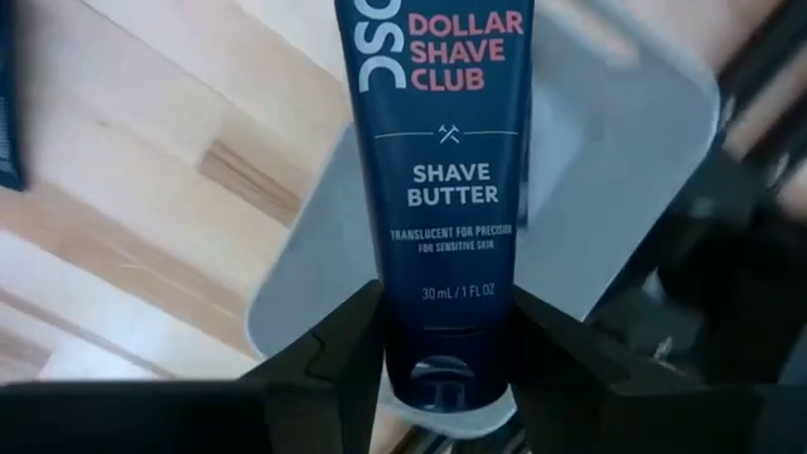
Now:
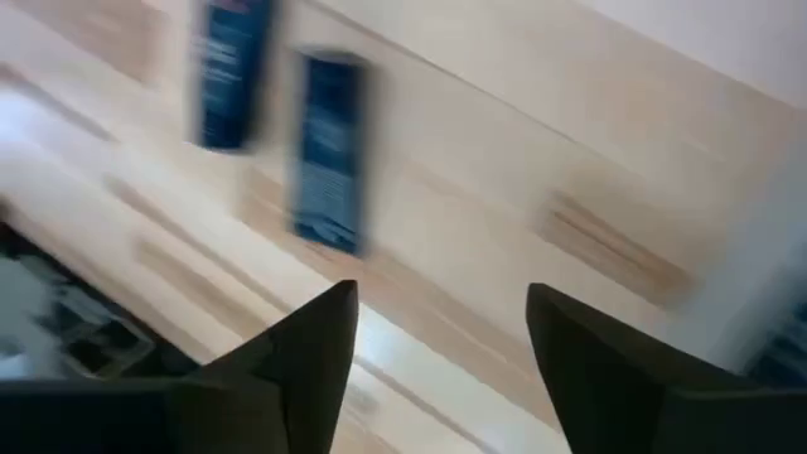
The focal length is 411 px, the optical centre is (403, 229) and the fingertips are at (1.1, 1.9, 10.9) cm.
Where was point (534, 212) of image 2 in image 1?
[200, 157]
